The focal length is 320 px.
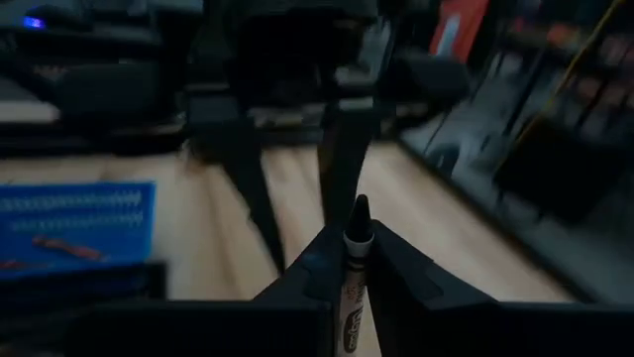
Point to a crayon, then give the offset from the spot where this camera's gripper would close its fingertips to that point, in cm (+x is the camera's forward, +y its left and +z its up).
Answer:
(358, 223), offset (-1.9, 0.0, 0.6)

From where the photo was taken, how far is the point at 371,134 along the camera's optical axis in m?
0.159

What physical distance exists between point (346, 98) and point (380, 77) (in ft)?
0.075

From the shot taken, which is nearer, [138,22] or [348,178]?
[348,178]

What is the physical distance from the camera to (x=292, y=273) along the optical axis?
69 mm

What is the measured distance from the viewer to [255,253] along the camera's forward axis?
1.195 feet

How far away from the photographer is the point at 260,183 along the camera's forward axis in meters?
0.147

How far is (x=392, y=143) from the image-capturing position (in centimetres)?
68.9

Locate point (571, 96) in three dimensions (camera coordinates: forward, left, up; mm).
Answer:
(2395, -1885, 622)

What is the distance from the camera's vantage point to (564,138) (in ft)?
6.421

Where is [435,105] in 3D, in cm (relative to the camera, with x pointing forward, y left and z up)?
(17.1, -6.1, 3.9)

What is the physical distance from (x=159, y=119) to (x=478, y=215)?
0.499 meters

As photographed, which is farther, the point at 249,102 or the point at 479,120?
the point at 479,120

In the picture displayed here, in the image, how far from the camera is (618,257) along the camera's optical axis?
6.109 feet

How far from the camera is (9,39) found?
2.178ft

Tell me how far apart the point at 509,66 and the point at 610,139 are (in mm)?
1919

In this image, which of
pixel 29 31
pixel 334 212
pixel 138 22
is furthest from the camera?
pixel 138 22

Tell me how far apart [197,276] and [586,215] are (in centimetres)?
245.8
